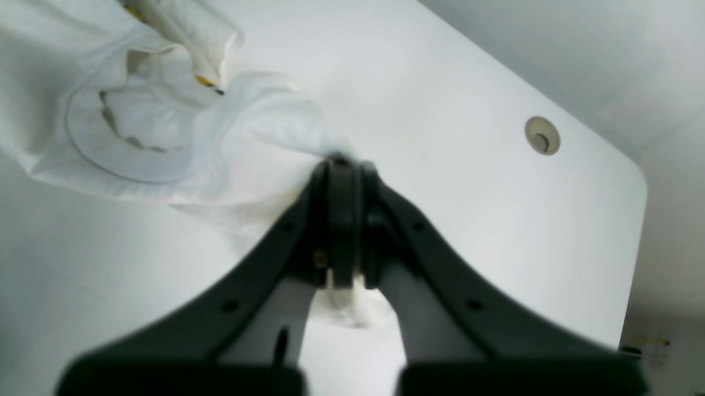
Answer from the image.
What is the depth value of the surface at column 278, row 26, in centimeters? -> 38.3 cm
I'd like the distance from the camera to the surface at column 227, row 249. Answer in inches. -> 12.3 in
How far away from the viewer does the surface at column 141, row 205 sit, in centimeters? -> 29.9 cm
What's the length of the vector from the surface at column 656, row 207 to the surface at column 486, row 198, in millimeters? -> 552 mm
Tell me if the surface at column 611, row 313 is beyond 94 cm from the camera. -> no
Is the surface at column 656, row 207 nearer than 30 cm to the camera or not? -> no
